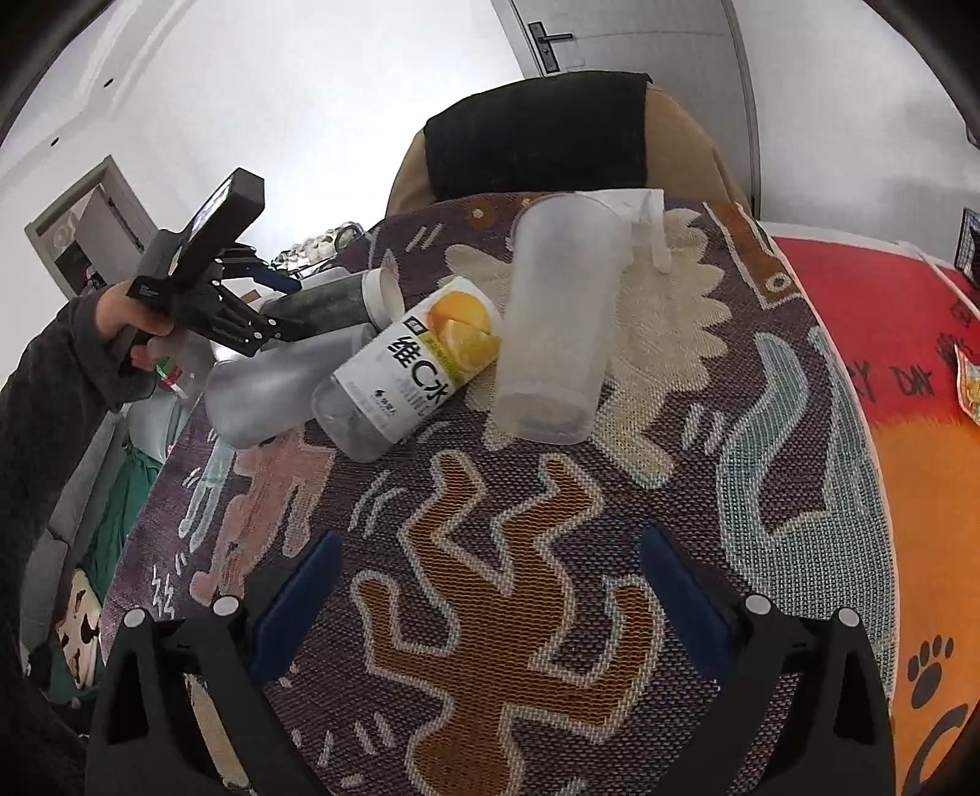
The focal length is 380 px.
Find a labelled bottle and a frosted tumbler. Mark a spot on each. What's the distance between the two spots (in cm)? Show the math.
Labelled bottle: at (379, 396), depth ≈ 20.9 cm
Frosted tumbler: at (569, 241), depth ≈ 21.5 cm
Difference across the image ≈ 15.0 cm
Depth difference = 21.5 − 20.9 = 0.6 cm
Straight-line distance = √(difference across the image² + depth difference²) = √(15.0² + 0.6²) = 15.0 cm
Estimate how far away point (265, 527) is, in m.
0.245
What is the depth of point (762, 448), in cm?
15.9
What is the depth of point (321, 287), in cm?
30.7
